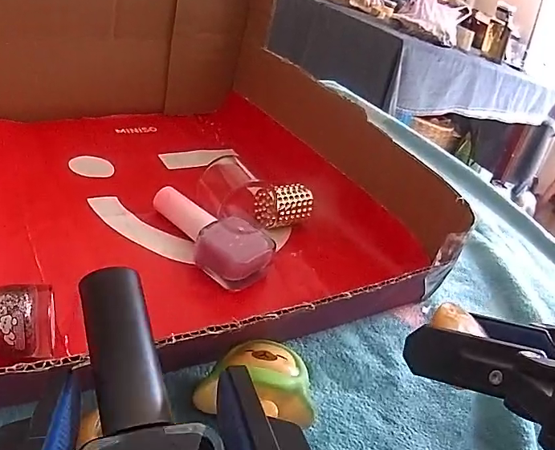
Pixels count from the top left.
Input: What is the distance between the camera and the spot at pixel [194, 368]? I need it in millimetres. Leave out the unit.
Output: 212
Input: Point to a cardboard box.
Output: [22, 375]
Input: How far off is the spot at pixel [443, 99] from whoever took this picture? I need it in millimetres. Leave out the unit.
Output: 1393
